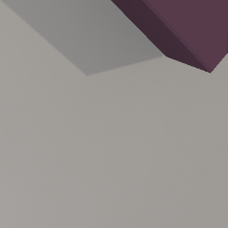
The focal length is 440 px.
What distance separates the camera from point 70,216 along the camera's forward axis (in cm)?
15.8

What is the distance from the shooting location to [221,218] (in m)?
0.191

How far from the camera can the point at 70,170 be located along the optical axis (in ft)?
0.496

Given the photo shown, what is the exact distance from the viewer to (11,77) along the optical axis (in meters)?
0.131

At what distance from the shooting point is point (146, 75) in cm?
15.2

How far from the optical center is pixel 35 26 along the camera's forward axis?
0.425 ft

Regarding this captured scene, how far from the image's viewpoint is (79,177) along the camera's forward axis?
15.4 centimetres
